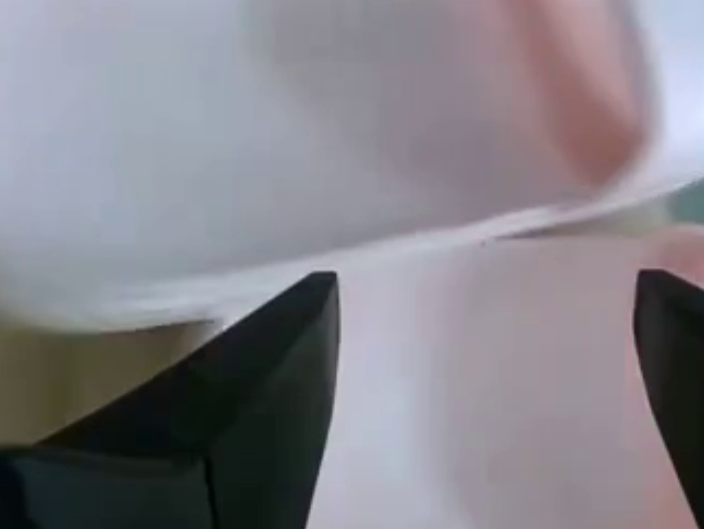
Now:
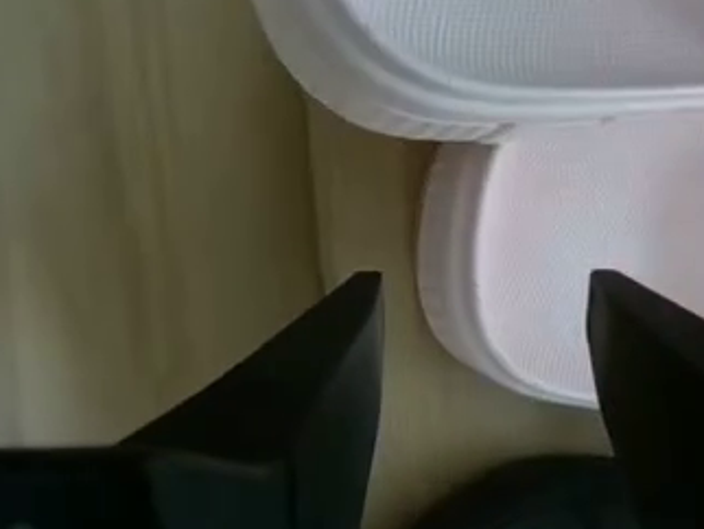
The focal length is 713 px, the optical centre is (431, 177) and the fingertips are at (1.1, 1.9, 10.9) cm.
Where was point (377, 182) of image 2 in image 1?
[125, 370]
